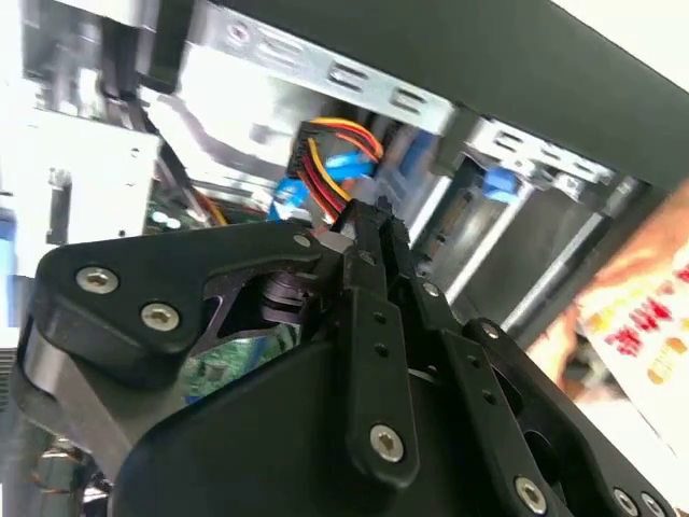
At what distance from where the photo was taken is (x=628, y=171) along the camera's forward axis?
0.182m

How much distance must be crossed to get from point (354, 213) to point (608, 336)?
0.696m

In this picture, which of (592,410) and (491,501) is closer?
(491,501)

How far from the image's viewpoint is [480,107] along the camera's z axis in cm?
14.2

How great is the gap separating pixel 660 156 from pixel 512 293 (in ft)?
0.325

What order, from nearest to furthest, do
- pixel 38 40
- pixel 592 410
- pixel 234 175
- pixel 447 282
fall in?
pixel 38 40 → pixel 447 282 → pixel 234 175 → pixel 592 410

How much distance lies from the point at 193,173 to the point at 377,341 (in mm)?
263

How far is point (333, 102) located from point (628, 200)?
18.4cm

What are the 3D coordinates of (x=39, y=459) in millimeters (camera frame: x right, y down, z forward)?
(-244, 163, 339)

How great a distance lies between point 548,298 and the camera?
22.8cm

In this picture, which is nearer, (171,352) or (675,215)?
(171,352)

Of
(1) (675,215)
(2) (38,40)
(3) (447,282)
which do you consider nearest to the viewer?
(2) (38,40)

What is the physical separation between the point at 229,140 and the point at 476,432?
273 mm

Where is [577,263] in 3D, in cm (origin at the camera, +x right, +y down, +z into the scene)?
(12.0, 0.3, 21.6)

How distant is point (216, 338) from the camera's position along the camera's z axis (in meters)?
0.099

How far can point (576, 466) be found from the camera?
85 millimetres

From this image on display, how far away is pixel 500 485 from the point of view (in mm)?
64

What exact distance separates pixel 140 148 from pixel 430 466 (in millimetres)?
116

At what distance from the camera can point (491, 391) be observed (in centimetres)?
8.6

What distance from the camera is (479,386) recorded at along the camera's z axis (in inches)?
3.38

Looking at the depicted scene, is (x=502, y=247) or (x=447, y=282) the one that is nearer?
(x=447, y=282)

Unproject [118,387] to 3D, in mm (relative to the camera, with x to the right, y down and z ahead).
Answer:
(-35, 20, 66)

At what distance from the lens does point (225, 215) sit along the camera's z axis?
0.281 m
